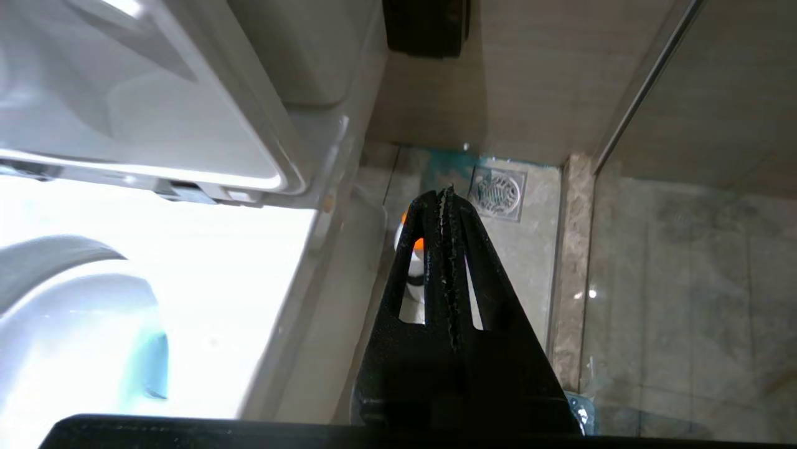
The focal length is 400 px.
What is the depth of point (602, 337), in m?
0.59
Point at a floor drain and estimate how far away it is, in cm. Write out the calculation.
Pixel: (497, 193)
Opposite edges: (470, 188), (521, 196)
Span in the image = √((521 − 470)² + (196 − 188)²) = 52 px
Actual span ≈ 9.6 cm
Depth = focal length × actual span ÷ span in the image = 400 × 9.6 ÷ 52 = 73.8 cm
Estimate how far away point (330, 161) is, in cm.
33.1
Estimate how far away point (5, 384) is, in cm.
41.4
